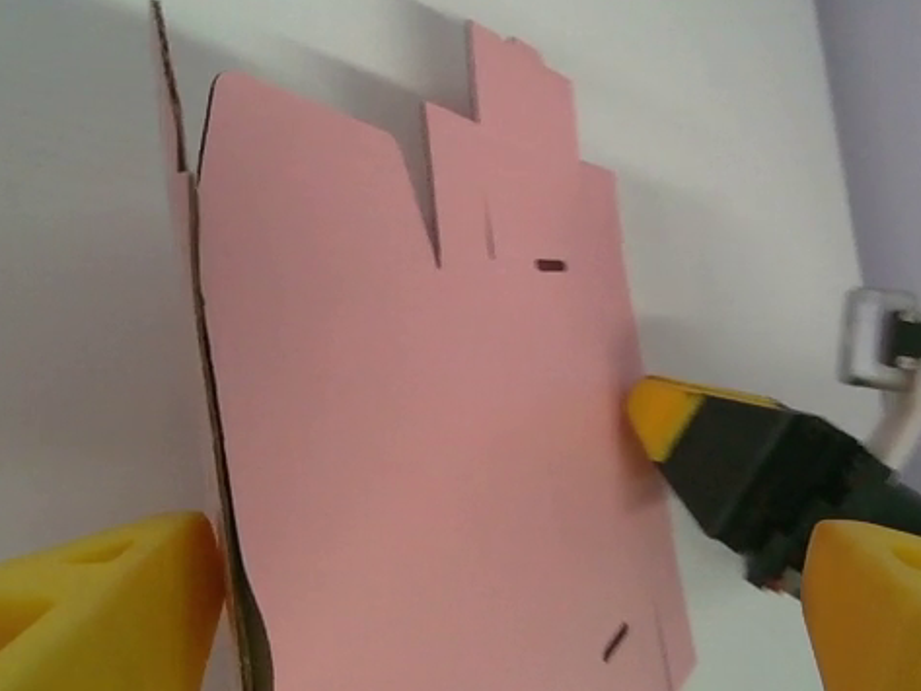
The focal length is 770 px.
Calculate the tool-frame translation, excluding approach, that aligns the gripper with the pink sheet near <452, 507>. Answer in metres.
0.02 to the left, 0.09 down

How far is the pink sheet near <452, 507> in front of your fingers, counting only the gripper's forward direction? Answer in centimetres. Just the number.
11

